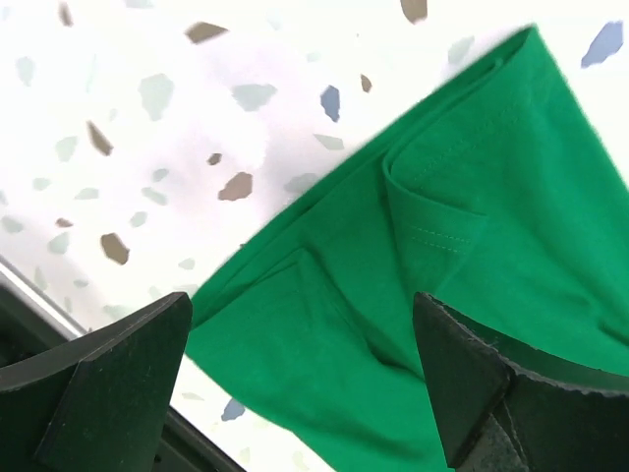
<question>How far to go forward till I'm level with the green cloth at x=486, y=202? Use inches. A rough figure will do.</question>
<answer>Approximately 2 in.</answer>
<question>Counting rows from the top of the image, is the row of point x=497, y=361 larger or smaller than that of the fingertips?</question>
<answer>The row number is larger for point x=497, y=361.</answer>
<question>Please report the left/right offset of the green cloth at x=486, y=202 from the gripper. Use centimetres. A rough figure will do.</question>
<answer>Probably 9 cm to the right.</answer>
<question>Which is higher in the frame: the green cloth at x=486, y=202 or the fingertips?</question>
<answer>In the frame, the green cloth at x=486, y=202 appears higher than the fingertips.</answer>
